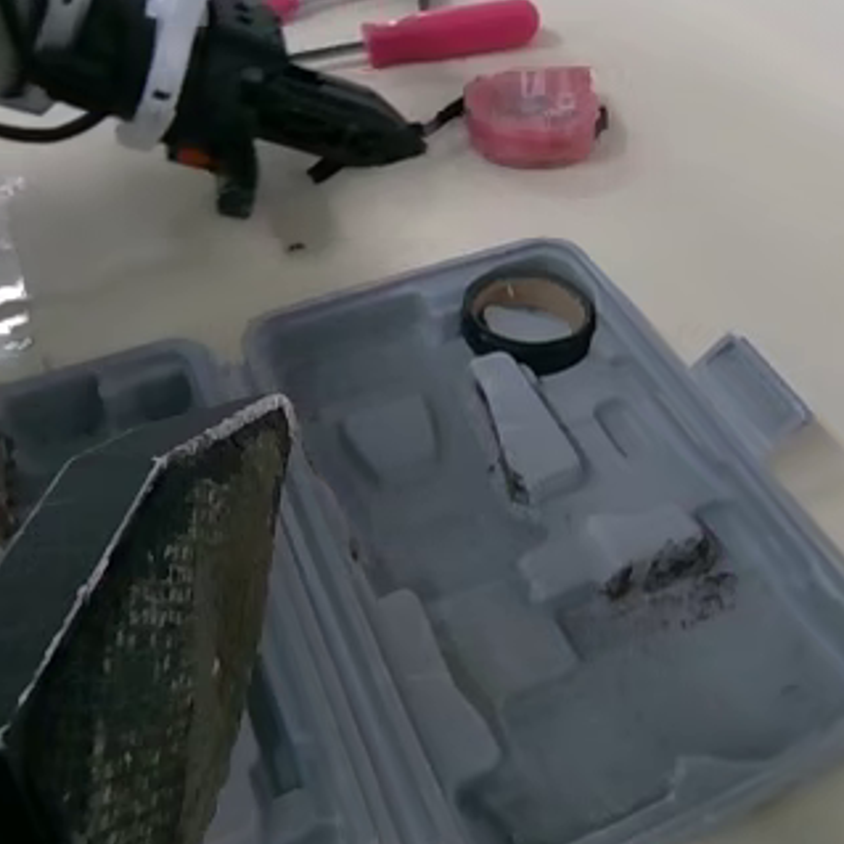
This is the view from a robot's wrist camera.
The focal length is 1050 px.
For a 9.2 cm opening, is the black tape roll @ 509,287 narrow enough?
yes
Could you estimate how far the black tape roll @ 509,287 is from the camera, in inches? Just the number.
14.1
